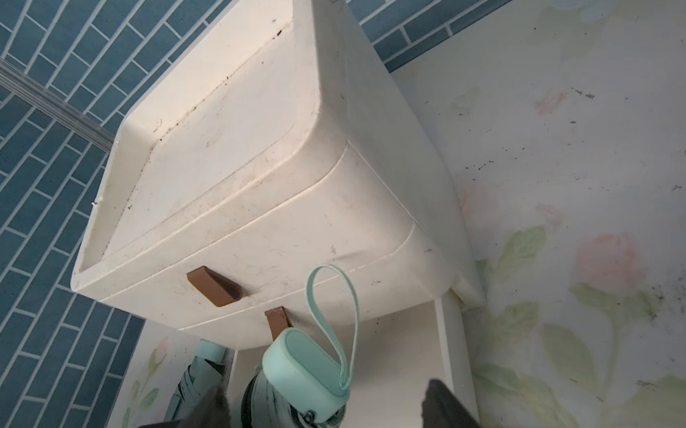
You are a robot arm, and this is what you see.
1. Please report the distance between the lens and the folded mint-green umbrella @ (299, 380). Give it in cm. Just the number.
19.2
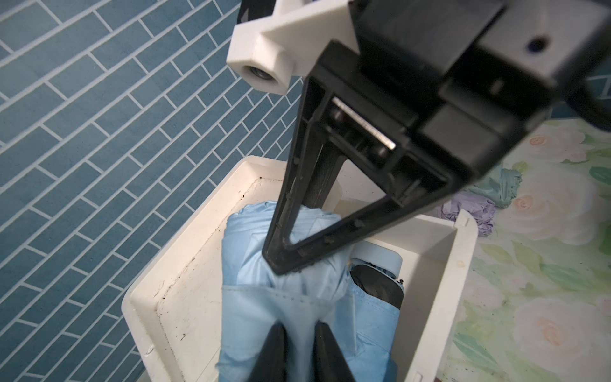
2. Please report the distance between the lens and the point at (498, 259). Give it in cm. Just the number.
33.1
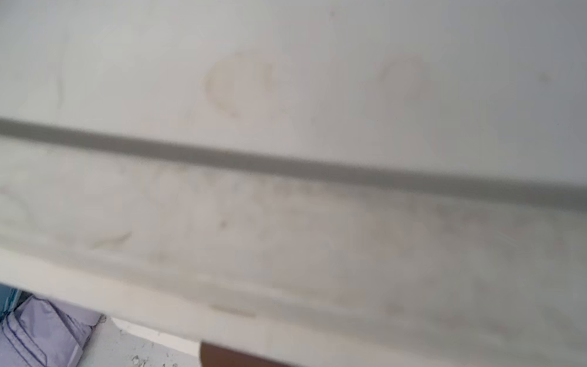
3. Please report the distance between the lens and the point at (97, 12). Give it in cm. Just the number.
8.2
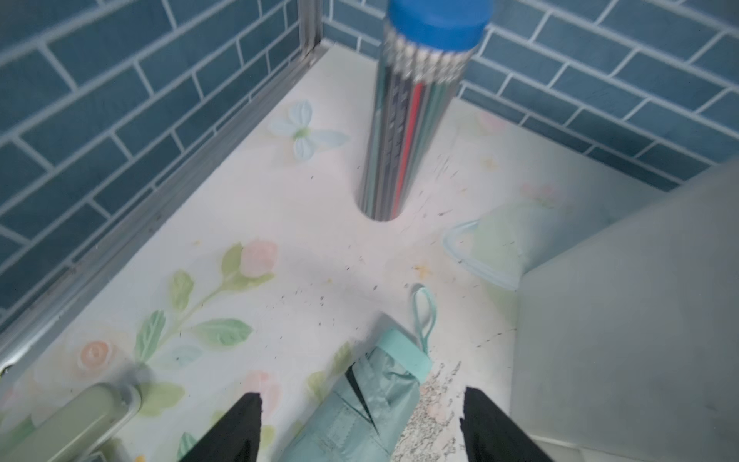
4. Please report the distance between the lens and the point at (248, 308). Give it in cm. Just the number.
26.9
